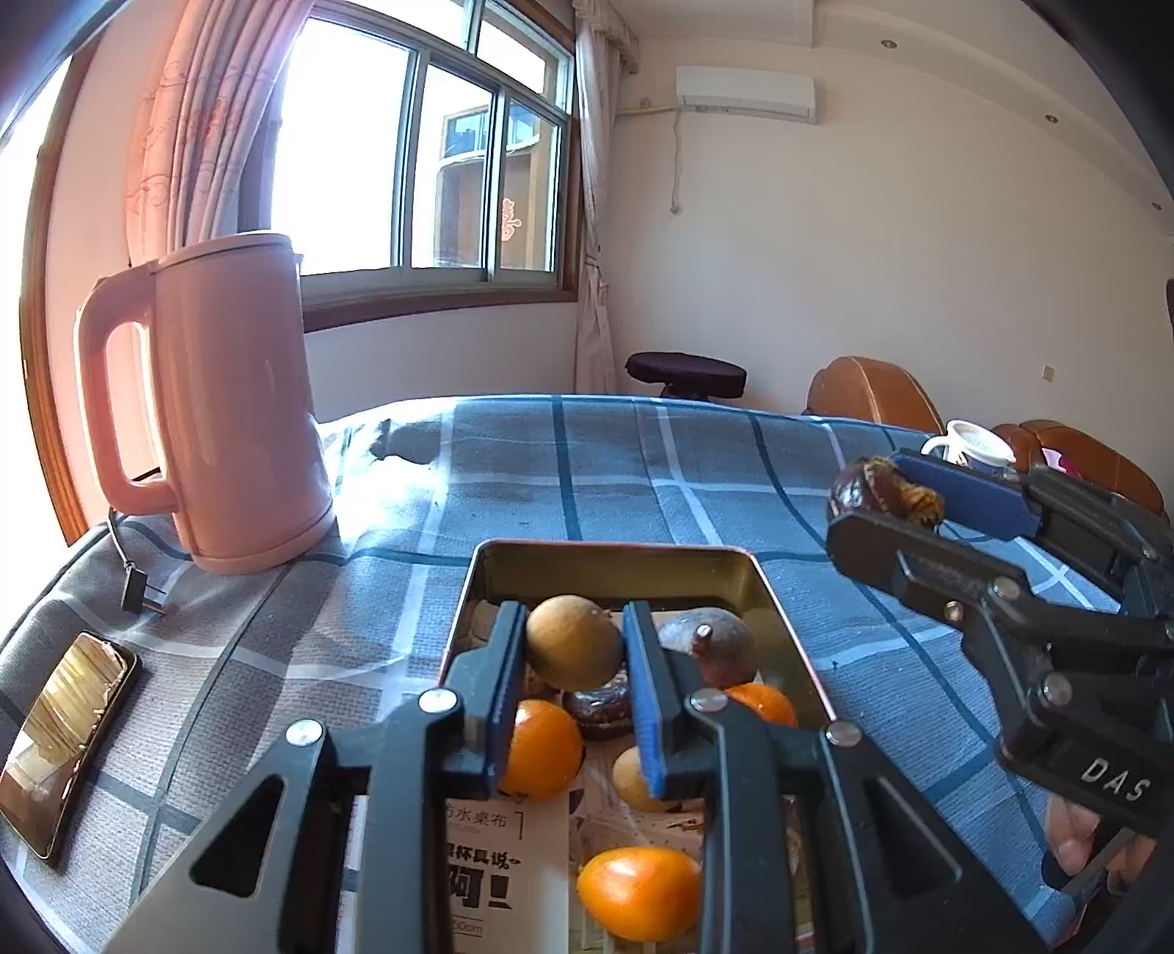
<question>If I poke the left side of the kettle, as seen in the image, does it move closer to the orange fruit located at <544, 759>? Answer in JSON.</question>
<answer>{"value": "yes"}</answer>
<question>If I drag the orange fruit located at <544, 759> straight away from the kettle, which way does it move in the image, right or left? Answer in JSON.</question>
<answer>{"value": "right"}</answer>
